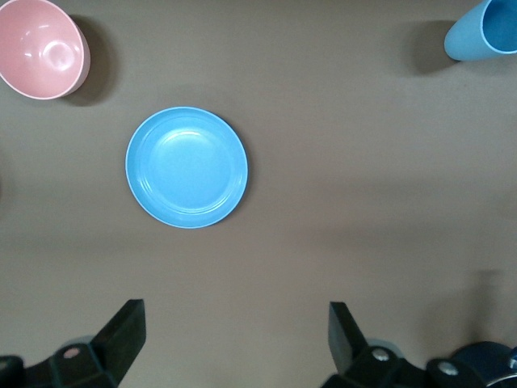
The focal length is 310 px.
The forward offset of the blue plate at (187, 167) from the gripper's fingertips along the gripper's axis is 36.4 cm.
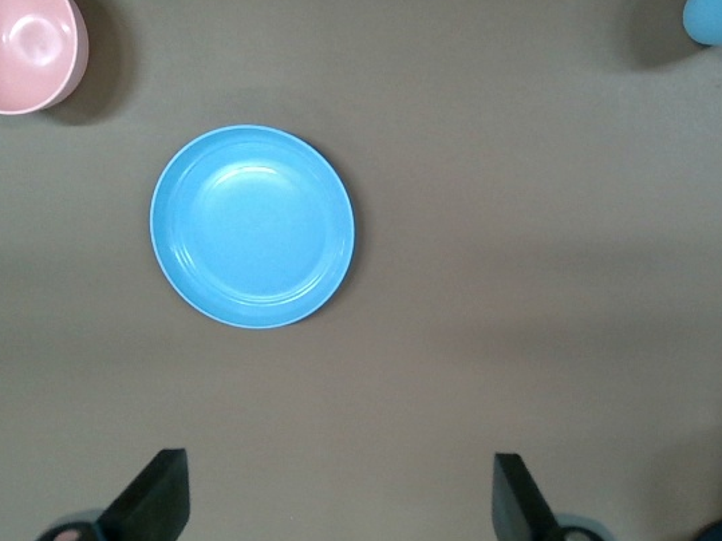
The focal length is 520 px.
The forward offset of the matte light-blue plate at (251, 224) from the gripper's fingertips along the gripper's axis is 35.9 cm.
